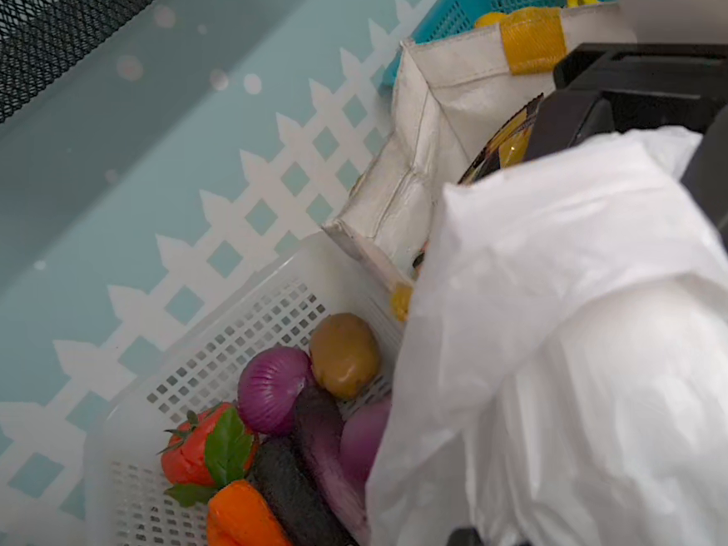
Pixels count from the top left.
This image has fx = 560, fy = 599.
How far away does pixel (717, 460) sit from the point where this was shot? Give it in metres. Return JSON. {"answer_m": 0.067}
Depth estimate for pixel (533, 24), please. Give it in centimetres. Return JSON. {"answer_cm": 33.0}
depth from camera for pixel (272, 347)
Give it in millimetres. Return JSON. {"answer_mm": 555}
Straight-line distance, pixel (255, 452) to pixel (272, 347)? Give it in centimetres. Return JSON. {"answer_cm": 8.7}
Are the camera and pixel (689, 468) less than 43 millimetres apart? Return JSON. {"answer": false}
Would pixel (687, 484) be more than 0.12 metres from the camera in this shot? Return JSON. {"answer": false}
